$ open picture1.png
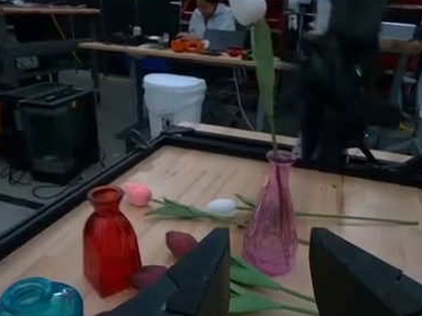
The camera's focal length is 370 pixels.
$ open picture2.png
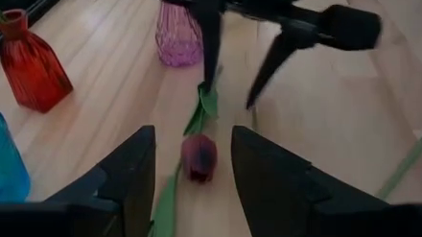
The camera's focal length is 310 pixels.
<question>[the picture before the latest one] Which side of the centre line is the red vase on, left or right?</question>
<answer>Left</answer>
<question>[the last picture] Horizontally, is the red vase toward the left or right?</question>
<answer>Left</answer>
